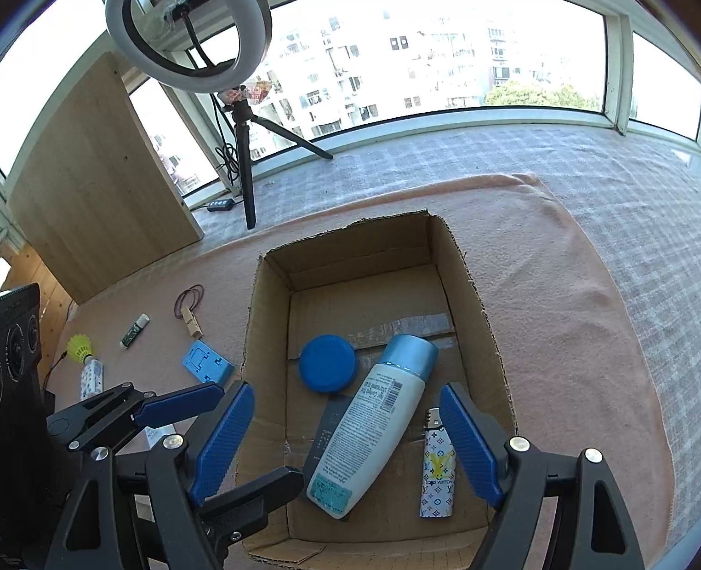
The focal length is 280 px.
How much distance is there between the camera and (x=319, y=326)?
0.872 feet

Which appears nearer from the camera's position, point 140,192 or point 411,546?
point 411,546

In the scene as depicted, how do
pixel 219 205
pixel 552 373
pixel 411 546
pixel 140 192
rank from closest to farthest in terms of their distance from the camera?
pixel 411 546
pixel 552 373
pixel 140 192
pixel 219 205

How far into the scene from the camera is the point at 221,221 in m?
0.460

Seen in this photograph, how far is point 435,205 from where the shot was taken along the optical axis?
0.327 m

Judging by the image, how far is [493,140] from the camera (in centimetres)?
40.0

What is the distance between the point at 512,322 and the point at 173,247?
535 mm

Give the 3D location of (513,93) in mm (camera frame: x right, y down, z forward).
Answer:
(329, -397, 407)

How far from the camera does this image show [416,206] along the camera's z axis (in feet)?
1.096

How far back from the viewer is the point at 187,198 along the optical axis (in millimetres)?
539

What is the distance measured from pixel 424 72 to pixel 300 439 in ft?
1.896

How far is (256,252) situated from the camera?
1.210 feet

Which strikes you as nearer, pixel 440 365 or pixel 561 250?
pixel 440 365

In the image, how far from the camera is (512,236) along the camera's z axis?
0.271 metres

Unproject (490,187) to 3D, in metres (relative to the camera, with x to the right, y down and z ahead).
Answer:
(0.182, -0.131, 0.323)

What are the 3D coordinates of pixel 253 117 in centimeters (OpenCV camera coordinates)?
(-14.1, -25.3, 35.2)

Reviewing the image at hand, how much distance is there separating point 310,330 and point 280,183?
0.318 meters

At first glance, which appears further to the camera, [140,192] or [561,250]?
[140,192]

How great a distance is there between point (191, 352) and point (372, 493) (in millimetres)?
253

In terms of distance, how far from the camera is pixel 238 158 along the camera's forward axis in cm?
36.7

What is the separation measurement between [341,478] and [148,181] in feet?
1.613

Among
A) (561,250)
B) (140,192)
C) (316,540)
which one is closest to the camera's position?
(316,540)

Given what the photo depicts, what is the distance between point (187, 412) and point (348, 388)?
129 mm
